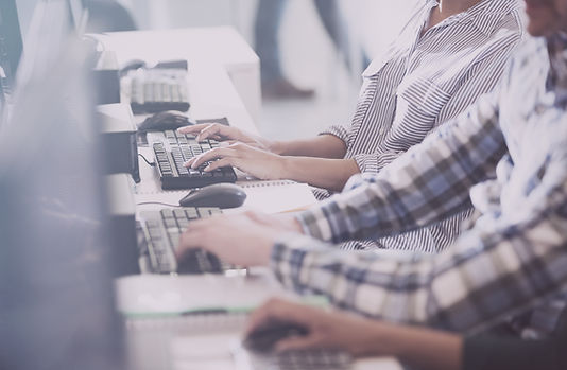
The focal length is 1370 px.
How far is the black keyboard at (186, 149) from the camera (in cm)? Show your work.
Endpoints: (155, 168), (234, 169)
Real span ≈ 15.4 cm
Span in pixels = √((234 - 155)² + (169 - 168)²) = 79 px
Depth = focal length · real span / span in pixels = 1370 · 15.4 / 79 = 267.1 cm
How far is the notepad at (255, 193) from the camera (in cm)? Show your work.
Endpoints: (134, 196), (315, 197)
Real span ≈ 34.4 cm
Span in pixels = √((315 - 134)² + (197 - 196)²) = 181 px
Depth = focal length · real span / span in pixels = 1370 · 34.4 / 181 = 260.4 cm
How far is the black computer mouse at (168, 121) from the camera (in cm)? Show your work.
Endpoints: (137, 125), (189, 120)
Real span ≈ 11.2 cm
Span in pixels = √((189 - 137)² + (125 - 120)²) = 52 px
Depth = focal length · real span / span in pixels = 1370 · 11.2 / 52 = 295.1 cm
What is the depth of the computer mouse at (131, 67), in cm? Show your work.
Endpoints: (119, 73), (145, 61)
Real span ≈ 6.9 cm
Span in pixels = √((145 - 119)² + (73 - 61)²) = 29 px
Depth = focal length · real span / span in pixels = 1370 · 6.9 / 29 = 326.0 cm
